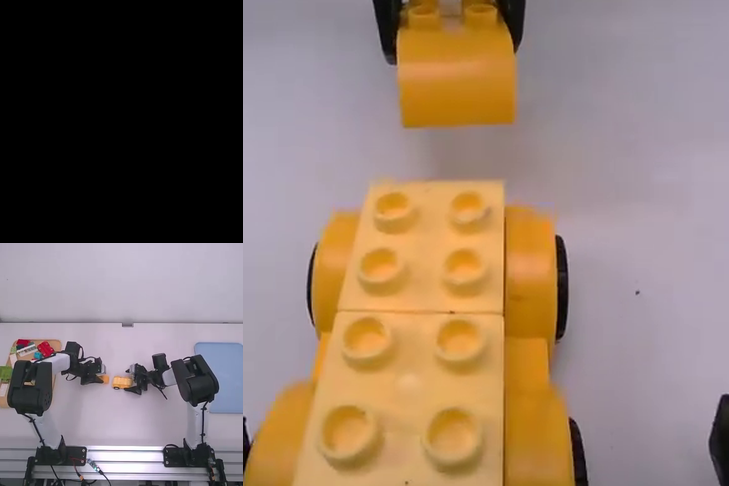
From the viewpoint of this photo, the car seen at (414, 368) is 0.082 m away.
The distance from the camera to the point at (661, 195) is 0.166 m.
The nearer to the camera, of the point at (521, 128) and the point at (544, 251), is the point at (544, 251).
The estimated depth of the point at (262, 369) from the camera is 0.124 m.
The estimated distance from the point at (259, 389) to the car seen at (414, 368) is 0.061 m.
